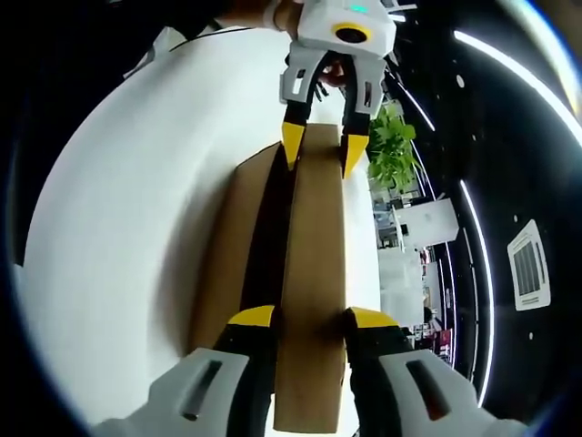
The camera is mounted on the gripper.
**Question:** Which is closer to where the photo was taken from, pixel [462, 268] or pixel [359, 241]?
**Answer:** Pixel [359, 241].

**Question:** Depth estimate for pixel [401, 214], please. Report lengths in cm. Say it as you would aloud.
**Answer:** Five hundred twenty-eight centimetres.

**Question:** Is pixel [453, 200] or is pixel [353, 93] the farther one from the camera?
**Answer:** Pixel [453, 200].

